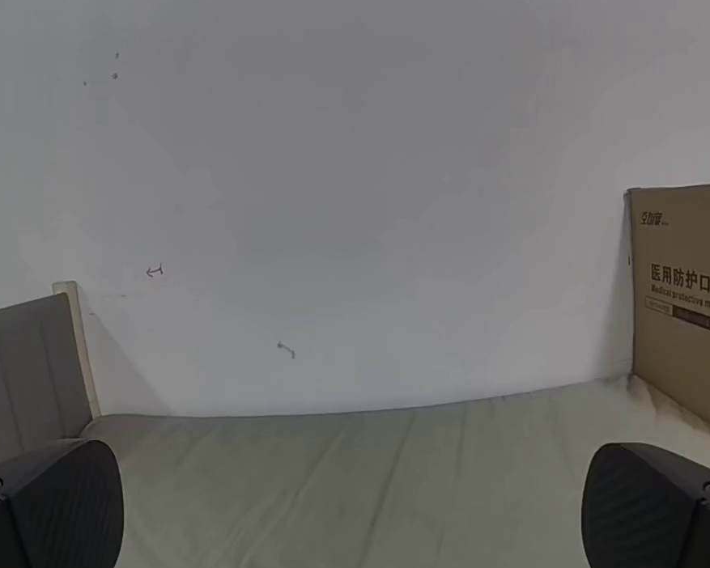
**Question:** Report the depth difference of pixel <350, 53> with respect to pixel <565, 519>. Report lengths in centimeters. Use a full sentence.
**Answer:** Pixel <350, 53> sits deeper in the scene than pixel <565, 519>, by 43.8 cm.

**Question:** Is the separation between pixel <162, 67> and the camera under 69 cm? (yes/no)
**Answer:** no

**Question:** So which is further, pixel <311, 514> or pixel <247, 61>? Use a full sentence.
**Answer:** Seen from the camera, of pixel <311, 514> and pixel <247, 61> the further one is pixel <247, 61>.

**Question:** How far from pixel <448, 246> is pixel <261, 430>? Report lengths in centimeters. Use a full sentence.
**Answer:** The vector from pixel <261, 430> to pixel <448, 246> has a length of 63.5 cm.

**Question:** Find the depth of pixel <448, 246>. Report lengths in centimeters. Use a full sentence.
**Answer:** Pixel <448, 246> lies at roughly 110.7 cm from the camera.

**Question:** Can you tell how far pixel <261, 430> is from the camera? Report lengths in centimeters. Use a full sentence.
**Answer:** Along the camera's viewing axis, pixel <261, 430> is 106.1 cm out.

**Question:** Quick check: how far is pixel <565, 519> from pixel <247, 61>? Report lengths in centimeters. Use a full sentence.
**Answer:** The segment joining pixel <565, 519> and pixel <247, 61> has a length of 118.9 cm.

**Question:** Using depth, how far is pixel <162, 67> from pixel <350, 53>? Report lengths in centimeters. Use a full sentence.
**Answer:** A string stretched from pixel <162, 67> to pixel <350, 53> would measure 50.6 cm.

